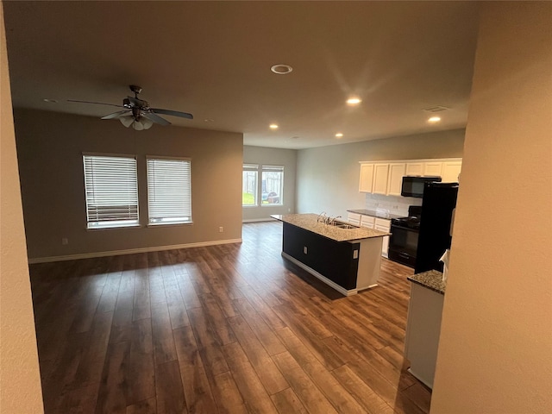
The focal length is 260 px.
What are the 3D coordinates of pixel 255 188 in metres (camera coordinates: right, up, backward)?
(-0.69, 0.64, -8.84)

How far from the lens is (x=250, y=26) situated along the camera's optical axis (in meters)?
1.65

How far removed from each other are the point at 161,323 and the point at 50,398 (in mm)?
1063

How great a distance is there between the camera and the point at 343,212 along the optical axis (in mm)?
7277

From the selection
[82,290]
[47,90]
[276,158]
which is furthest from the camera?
[276,158]

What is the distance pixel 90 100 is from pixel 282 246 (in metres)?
4.02

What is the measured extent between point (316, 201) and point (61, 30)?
732 cm

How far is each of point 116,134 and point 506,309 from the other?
5.71 meters

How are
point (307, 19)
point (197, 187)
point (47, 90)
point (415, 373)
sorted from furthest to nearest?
1. point (197, 187)
2. point (47, 90)
3. point (415, 373)
4. point (307, 19)

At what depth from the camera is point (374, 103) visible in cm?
325

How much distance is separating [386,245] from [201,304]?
12.6ft

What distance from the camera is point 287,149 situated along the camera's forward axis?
9.18m

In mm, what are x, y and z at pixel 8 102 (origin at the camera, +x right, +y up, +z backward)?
(-655, 256, -631)

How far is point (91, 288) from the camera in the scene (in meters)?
3.67

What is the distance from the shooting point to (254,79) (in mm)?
2537

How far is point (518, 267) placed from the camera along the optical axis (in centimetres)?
114

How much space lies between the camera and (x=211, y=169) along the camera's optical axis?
5.71 m

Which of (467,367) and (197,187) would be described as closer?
(467,367)

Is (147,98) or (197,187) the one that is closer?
(147,98)

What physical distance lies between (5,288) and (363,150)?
22.4 ft

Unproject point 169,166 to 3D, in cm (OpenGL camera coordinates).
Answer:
(-221, 85, -535)

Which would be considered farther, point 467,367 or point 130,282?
point 130,282

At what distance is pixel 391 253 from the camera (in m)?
5.17
